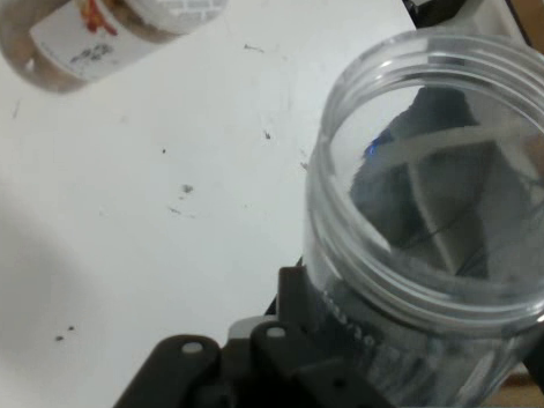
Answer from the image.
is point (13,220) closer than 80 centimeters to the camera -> yes
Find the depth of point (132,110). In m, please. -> 0.449 meters or so.
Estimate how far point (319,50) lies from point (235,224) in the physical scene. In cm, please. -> Best guess: 20.4 centimeters.
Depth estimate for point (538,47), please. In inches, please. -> About 47.8 inches.
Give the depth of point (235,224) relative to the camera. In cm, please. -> Point (235,224) sits about 49.4 centimeters away.
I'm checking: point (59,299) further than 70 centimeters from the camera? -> no
